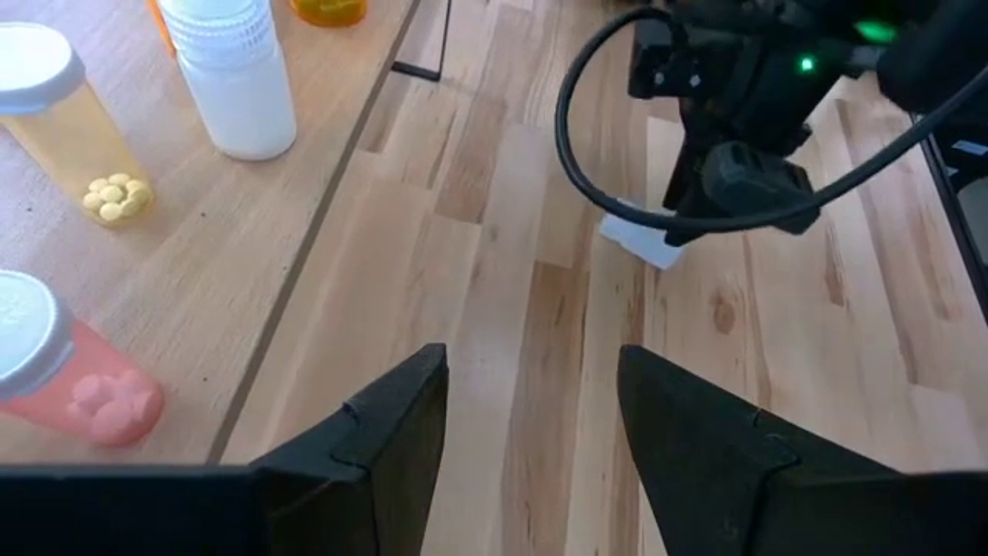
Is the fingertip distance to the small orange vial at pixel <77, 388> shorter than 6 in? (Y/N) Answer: Y
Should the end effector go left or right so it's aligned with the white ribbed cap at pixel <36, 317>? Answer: left
